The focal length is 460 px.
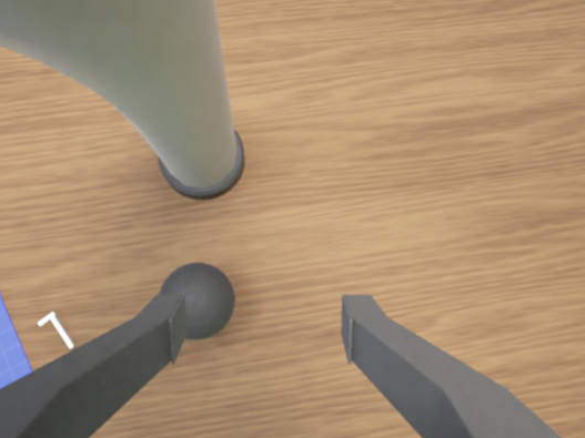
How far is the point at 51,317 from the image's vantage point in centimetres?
44.9

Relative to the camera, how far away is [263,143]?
508 mm

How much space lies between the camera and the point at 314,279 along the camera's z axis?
0.479m

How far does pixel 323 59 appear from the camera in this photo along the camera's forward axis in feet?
1.758

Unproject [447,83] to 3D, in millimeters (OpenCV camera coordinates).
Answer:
(182, -159, 539)

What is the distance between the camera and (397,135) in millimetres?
521

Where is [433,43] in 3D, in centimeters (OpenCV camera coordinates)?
(16.9, -21.0, 55.0)

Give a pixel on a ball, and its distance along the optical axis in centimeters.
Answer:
[202, 297], 40.0 centimeters

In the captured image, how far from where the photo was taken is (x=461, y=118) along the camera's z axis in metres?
0.531

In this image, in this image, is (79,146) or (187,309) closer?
(187,309)

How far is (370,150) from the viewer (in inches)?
20.26

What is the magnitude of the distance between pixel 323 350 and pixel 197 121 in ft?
0.917

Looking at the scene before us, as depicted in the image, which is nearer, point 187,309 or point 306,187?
point 187,309

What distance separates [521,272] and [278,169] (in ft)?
0.920

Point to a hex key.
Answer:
(58,327)

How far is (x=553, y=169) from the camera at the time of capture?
0.524m

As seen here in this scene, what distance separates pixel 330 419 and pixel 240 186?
25.0cm

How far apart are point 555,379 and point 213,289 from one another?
1.160 ft
